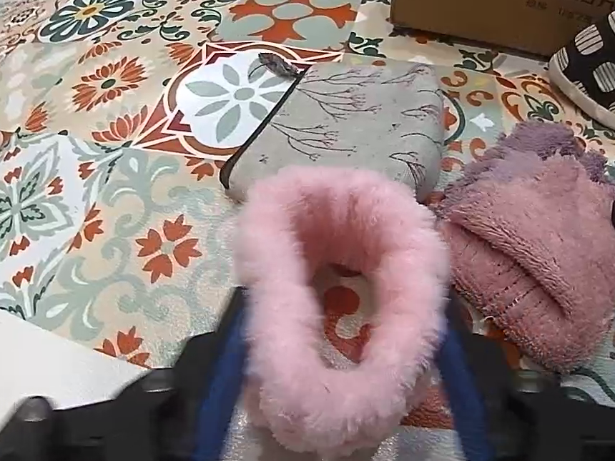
**Is the pink fluffy scrunchie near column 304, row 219 narrow enough to fit in a gripper that opens to 0.03 metres? Yes or no?**
no

**in the frame, does the pink fuzzy cloth near column 535, row 244 sit left or right of the grey pouch?**
right

**In image coordinates, is the pink fluffy scrunchie located right or left of the pink fuzzy cloth near column 535, row 244?**
left

**Against the grey pouch, is the pink fluffy scrunchie nearer to or farther from the camera? Reply closer or farther.**
closer

**The pink fluffy scrunchie doesn't move. Which direction in the frame, up or down, does the grey pouch have to travel to reach it?**
down

